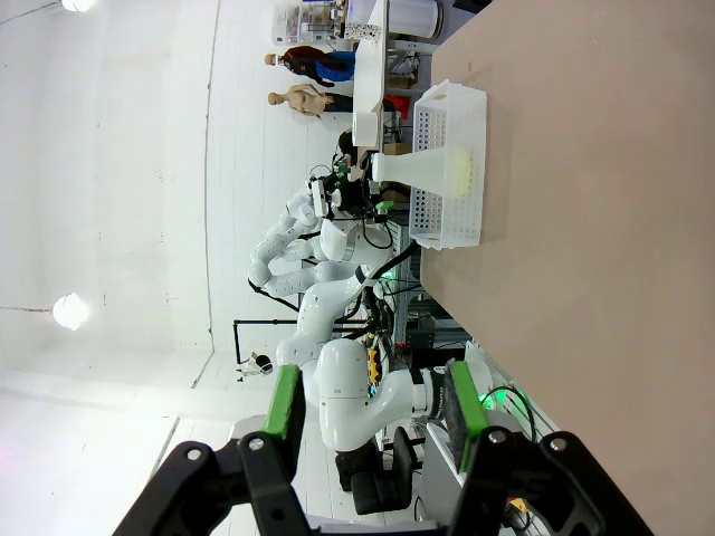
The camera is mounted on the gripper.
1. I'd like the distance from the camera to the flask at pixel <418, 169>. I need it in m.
0.71 meters
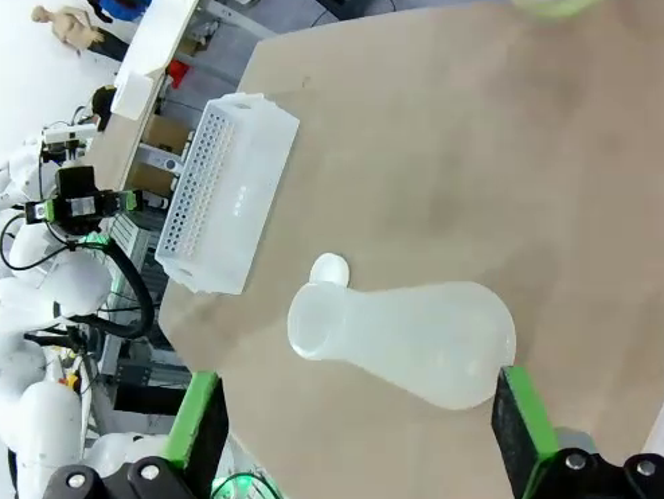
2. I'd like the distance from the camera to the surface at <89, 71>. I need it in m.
4.00 meters
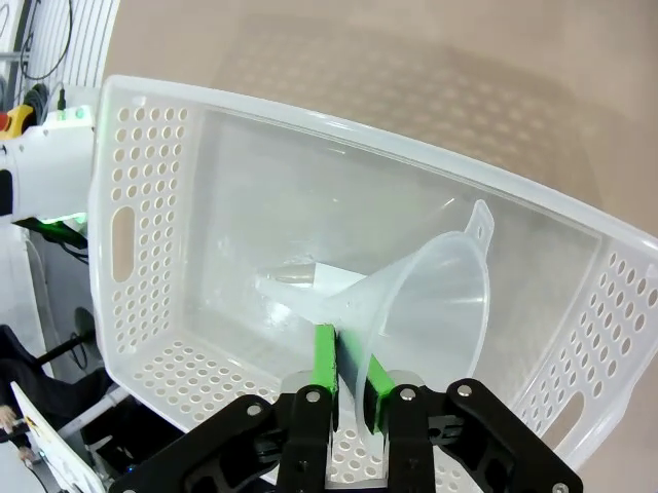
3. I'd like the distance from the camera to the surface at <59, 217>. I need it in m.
0.43 meters
